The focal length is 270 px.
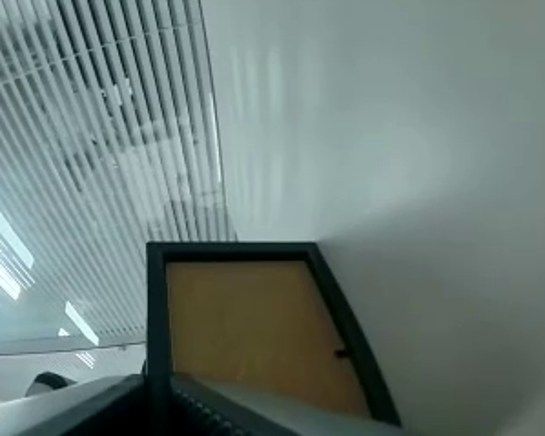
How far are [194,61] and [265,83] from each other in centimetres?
26.1

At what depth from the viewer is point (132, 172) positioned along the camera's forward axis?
487mm

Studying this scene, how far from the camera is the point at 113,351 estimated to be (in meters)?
0.902

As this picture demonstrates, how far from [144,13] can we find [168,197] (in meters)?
0.353

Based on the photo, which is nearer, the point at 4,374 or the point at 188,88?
the point at 188,88

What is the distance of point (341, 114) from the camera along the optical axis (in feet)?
0.451

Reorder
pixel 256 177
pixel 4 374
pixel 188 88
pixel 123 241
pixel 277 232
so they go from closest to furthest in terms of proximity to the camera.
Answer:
pixel 277 232 → pixel 256 177 → pixel 188 88 → pixel 123 241 → pixel 4 374

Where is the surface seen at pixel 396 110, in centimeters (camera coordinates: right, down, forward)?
(4.7, -3.9, 10.4)

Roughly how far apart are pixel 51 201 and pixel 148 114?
28.9 centimetres

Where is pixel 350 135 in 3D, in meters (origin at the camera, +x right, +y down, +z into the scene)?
(0.038, -0.038, 0.136)

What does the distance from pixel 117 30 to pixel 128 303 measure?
0.734 metres

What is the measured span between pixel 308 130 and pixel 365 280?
9.1cm

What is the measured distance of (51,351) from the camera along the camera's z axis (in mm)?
790

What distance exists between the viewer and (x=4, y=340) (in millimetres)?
664

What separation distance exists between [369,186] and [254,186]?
0.717 ft

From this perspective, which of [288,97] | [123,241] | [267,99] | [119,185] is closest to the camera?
[288,97]

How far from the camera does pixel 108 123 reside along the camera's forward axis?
1.347ft

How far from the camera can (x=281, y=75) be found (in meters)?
0.187

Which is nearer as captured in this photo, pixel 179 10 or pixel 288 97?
pixel 288 97

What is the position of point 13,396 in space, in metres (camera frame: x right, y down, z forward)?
(-1.585, 1.230, 1.036)

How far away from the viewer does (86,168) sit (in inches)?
17.40

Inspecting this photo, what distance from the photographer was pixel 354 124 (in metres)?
0.131

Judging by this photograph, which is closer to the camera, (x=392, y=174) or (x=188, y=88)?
(x=392, y=174)
